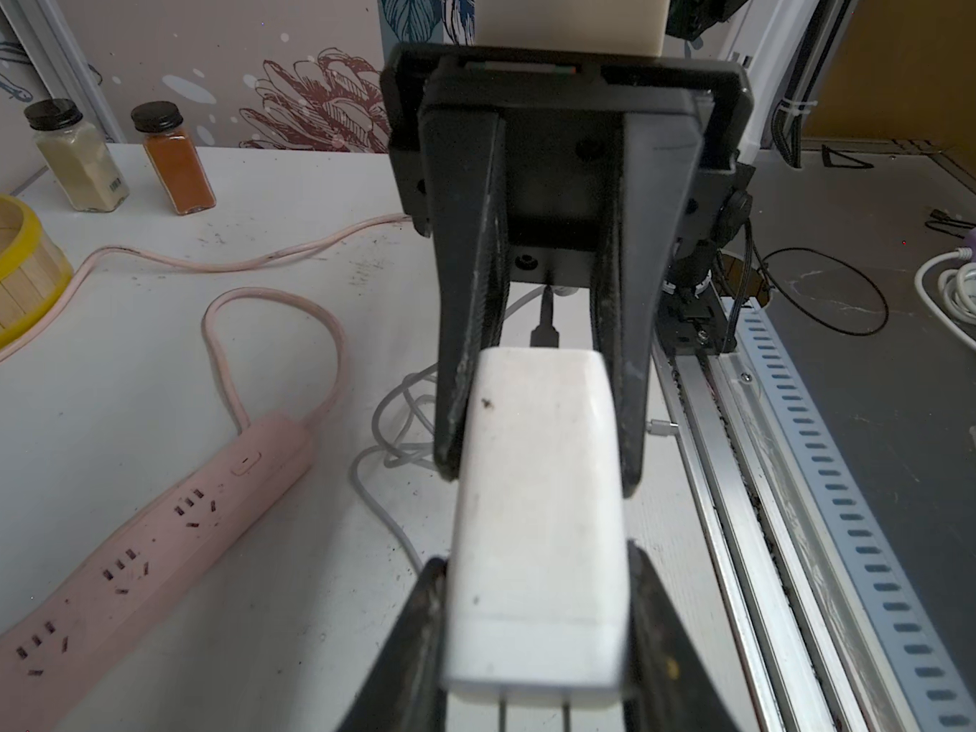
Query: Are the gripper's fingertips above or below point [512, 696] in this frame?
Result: above
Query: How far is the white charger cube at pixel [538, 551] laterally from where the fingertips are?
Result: 0.2 cm to the right
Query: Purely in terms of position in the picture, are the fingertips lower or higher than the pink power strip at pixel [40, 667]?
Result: higher
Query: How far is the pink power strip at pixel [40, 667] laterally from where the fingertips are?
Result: 24.8 cm to the left
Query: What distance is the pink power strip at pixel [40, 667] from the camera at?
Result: about 24.8 cm
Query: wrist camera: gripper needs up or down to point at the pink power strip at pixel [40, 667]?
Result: down
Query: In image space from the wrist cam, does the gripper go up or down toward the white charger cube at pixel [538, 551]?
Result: up
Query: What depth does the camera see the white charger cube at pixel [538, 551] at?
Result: about 7.7 cm
